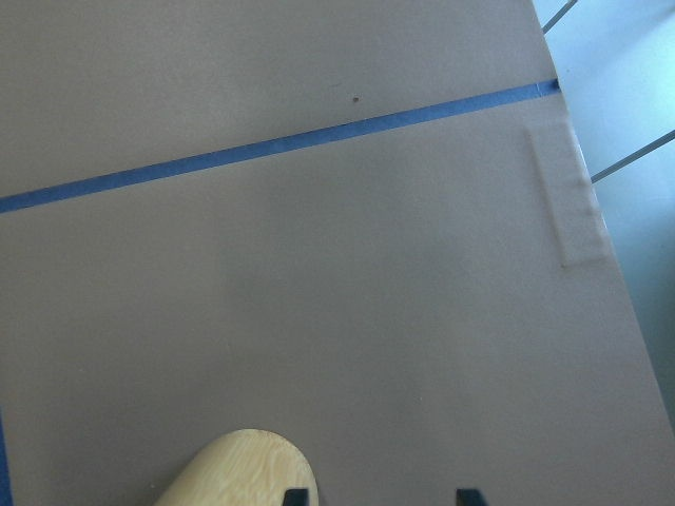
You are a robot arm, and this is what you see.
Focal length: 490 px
The camera sees the spot at <354, 153> at a depth of 33cm.
In this image, the depth of the spot at <296, 96> is roughly 33cm.
From the lens, the spot at <521, 372> is about 31cm away.
The distance between the lens and the spot at <97, 350> is 30cm.
The segment joining the spot at <94, 270> and the spot at <296, 96> has a length of 18cm.
As far as I can tell, the spot at <159, 93> is 33cm from the camera.
